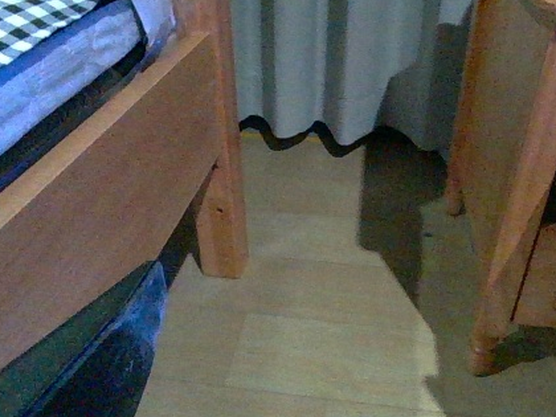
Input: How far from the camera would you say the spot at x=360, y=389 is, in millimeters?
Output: 672 mm.
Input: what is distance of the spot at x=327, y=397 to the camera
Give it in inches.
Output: 26.3 in.
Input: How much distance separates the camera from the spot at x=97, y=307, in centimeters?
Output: 8.7 cm.
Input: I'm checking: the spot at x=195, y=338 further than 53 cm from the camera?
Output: Yep.
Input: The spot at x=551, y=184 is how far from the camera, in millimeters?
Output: 506 mm.
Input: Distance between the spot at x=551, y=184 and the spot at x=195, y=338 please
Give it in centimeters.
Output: 50.1 cm.
